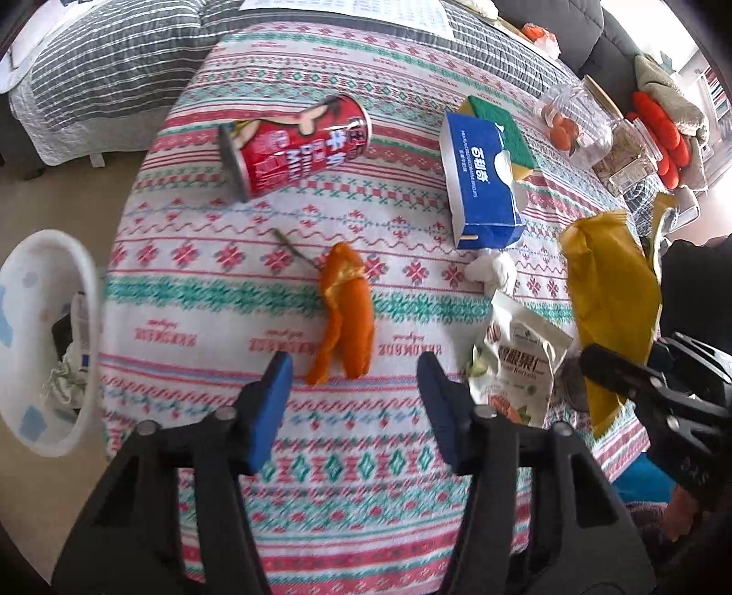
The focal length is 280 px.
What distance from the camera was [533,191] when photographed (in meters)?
0.240

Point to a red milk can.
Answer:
[293, 147]

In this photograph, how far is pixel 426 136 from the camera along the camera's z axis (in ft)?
0.716

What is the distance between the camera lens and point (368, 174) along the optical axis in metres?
0.189

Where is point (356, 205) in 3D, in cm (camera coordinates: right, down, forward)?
(0.1, -5.4, 17.8)

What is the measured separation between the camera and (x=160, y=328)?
0.126 metres

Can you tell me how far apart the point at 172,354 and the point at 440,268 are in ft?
0.556

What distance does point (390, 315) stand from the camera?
0.527 feet

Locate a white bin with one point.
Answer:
(51, 339)

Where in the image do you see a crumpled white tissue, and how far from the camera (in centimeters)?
[492,270], 16.8 centimeters

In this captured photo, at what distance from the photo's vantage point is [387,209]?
184mm

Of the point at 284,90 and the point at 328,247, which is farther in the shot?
the point at 284,90

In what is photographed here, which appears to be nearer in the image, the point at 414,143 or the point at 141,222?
the point at 141,222

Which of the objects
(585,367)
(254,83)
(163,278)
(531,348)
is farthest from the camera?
(254,83)

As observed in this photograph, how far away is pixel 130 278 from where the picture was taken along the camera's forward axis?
131 mm

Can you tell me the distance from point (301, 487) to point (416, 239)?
165 mm

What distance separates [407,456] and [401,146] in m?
0.220

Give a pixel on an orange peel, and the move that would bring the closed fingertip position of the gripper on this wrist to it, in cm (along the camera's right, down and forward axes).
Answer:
[346, 316], offset (-0.4, -2.1, 0.9)

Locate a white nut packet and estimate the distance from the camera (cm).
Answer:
(517, 362), 16.3 cm

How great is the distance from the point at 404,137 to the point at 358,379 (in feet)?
0.627

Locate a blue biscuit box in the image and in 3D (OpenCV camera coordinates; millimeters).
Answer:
(481,183), at (88, -73, 172)

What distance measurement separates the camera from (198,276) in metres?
0.140

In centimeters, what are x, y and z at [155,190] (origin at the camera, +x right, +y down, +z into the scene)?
(-13.6, -6.7, 14.9)
